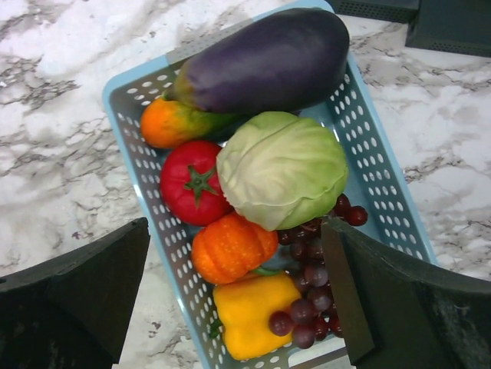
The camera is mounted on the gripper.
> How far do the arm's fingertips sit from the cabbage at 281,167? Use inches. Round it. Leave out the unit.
3
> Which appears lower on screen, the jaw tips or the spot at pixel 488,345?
the spot at pixel 488,345
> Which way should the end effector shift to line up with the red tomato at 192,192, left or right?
left
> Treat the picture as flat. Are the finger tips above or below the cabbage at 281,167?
below
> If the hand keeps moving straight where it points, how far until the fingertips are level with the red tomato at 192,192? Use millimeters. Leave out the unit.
87
